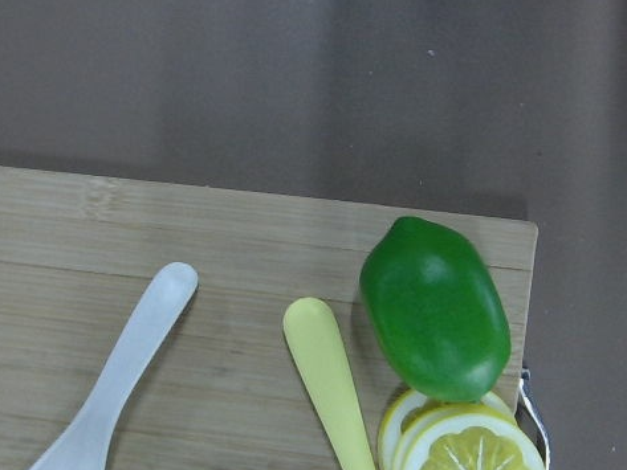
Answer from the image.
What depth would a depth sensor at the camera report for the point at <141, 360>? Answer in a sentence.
The depth of the point at <141, 360> is 24.9 cm.
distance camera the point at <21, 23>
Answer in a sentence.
The point at <21, 23> lies at roughly 28.2 cm from the camera.
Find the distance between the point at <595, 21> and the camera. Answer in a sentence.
Relative to the camera, the point at <595, 21> sits at a depth of 26.7 cm.
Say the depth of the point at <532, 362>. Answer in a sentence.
Looking through the camera, the point at <532, 362> is about 27.1 cm away.
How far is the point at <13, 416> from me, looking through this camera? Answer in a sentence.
Along the camera's viewing axis, the point at <13, 416> is 27.0 cm out.
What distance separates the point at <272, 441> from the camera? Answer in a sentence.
In this image, the depth of the point at <272, 441> is roughly 26.3 cm.
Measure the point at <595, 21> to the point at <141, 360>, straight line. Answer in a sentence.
From the point at <595, 21> to the point at <141, 360> it is 24.1 cm.
